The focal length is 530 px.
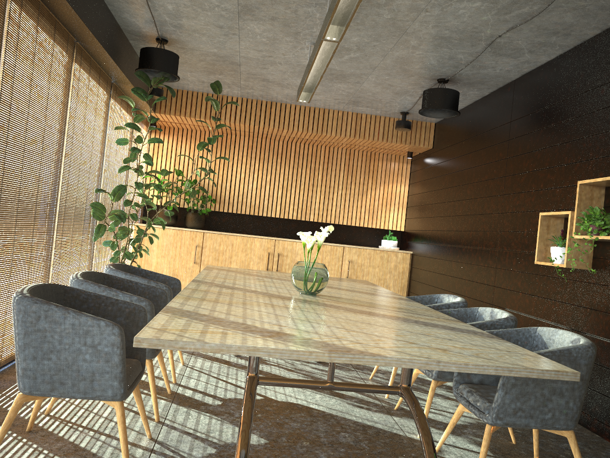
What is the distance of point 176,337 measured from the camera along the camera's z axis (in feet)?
6.75

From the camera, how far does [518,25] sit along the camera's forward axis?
15.7 feet

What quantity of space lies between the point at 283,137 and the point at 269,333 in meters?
7.39

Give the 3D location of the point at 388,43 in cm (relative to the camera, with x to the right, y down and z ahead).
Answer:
(89, -197, 564)

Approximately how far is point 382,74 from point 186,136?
449 centimetres

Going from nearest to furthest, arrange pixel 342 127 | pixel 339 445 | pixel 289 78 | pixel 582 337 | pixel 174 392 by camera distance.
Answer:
pixel 582 337 < pixel 339 445 < pixel 174 392 < pixel 289 78 < pixel 342 127

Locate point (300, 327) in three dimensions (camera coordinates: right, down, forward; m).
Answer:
(-0.02, 0.48, 2.58)

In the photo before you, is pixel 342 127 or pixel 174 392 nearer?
pixel 174 392

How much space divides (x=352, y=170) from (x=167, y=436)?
745 centimetres

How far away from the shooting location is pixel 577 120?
502 cm

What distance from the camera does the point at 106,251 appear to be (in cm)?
736

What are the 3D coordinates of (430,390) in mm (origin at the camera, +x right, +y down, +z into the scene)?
(935, 1206, 3938)

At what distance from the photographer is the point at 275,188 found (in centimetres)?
982

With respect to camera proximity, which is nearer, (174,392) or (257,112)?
(174,392)

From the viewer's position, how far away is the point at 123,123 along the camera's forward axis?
750cm

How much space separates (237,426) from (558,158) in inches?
157

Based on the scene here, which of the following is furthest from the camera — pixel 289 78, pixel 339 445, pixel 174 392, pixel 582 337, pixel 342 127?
pixel 342 127

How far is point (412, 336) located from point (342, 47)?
413cm

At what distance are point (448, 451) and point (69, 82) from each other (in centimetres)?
474

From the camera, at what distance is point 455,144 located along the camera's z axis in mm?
7999

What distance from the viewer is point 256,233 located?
9981 millimetres

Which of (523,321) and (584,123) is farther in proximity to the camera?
(523,321)

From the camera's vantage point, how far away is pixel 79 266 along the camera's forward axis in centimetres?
618
